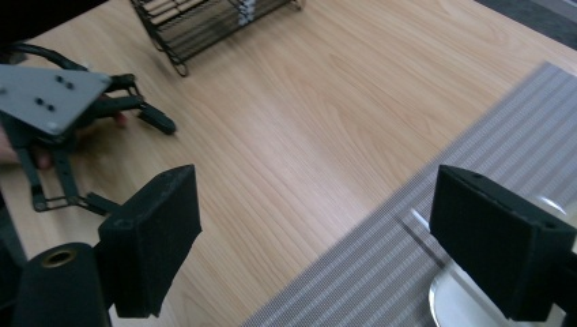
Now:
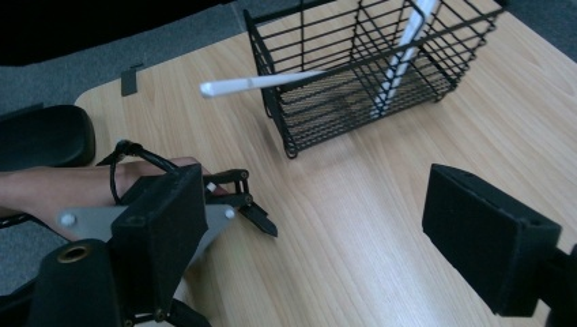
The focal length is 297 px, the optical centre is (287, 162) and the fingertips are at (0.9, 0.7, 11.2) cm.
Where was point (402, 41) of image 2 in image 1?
out of view
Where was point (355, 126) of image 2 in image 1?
[228, 33]
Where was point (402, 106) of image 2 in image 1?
[264, 11]
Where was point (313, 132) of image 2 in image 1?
[191, 44]
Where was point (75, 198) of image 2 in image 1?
out of view
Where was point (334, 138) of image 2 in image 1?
[212, 47]
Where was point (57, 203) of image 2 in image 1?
out of view
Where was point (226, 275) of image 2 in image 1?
[133, 164]
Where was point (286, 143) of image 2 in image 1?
[172, 60]
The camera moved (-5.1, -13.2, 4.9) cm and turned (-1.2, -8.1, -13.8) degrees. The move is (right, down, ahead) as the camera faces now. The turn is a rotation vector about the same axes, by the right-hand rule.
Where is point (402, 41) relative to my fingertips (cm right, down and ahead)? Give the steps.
Match in image 1: out of view, so can't triangulate
Depth: about 28.6 cm
Right of the camera: about 11.1 cm
Down from the camera: about -11.8 cm
Offset = (right, down, depth) - fingertips = (11.1, -11.8, 28.6) - (0.9, 0.7, 11.2) = (10.2, -12.5, 17.4) cm
Between the fingers? no
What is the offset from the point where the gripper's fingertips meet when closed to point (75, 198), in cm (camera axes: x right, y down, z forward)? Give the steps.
Match in image 1: out of view, so can't triangulate
Depth: about 22.2 cm
Right of the camera: about -16.1 cm
Down from the camera: about 2.7 cm
Offset = (right, down, depth) - fingertips = (-16.1, 2.7, 22.2) - (0.9, 0.7, 11.2) = (-17.0, 2.0, 11.0) cm
Between the fingers? no
